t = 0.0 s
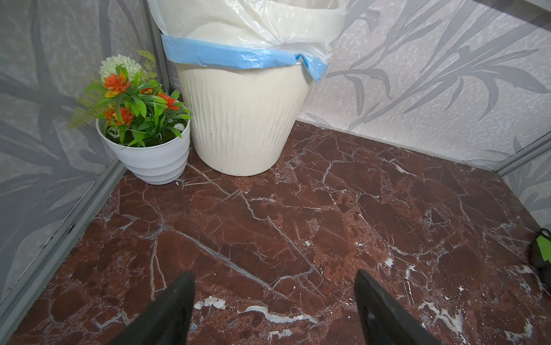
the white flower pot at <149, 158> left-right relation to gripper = left
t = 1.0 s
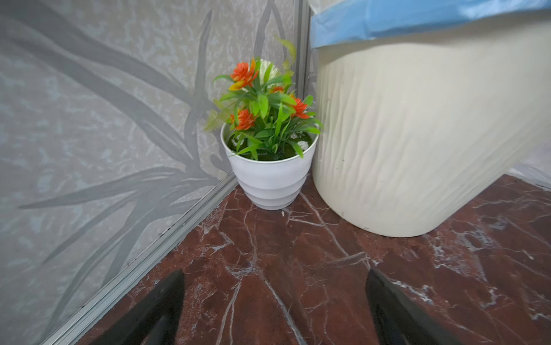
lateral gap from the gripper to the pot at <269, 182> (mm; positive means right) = -3
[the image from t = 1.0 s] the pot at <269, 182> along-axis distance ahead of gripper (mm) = 149
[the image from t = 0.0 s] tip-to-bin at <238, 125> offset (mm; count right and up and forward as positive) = [-55, +9, +254]
